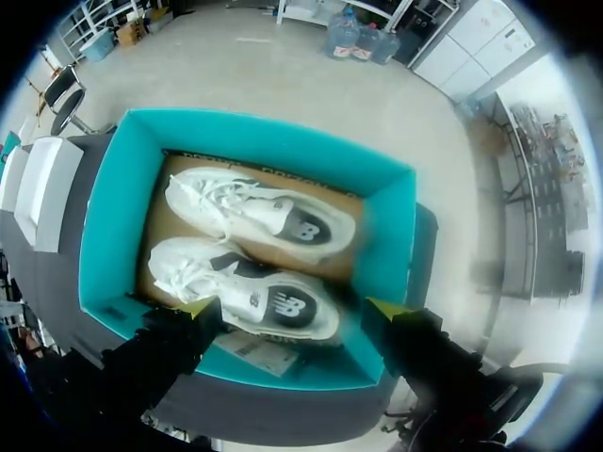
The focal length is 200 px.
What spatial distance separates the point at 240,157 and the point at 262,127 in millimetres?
105

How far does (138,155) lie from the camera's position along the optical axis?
0.718 feet

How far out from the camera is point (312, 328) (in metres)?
0.260

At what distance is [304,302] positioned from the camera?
27.7 cm

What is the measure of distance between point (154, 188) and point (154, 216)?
5.2 centimetres

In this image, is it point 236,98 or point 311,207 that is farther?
point 236,98

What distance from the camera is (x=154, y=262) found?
0.241 m

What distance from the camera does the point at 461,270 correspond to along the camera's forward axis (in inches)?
51.01

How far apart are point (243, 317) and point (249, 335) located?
77 mm

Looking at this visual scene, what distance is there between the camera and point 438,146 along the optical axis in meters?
1.416

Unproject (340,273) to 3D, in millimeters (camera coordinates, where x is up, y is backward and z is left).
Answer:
(-82, -337, -79)

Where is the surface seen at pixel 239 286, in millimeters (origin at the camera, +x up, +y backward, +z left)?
(-70, -221, 66)

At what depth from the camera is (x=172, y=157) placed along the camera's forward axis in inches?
12.25

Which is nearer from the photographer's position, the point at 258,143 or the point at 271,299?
the point at 258,143

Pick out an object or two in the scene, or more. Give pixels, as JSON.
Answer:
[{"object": "white lace-up sneaker", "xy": [265, 215]}]

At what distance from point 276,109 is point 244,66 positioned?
0.601 meters

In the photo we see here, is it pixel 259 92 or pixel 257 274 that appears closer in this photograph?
pixel 257 274

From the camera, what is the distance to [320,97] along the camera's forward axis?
4.149 ft
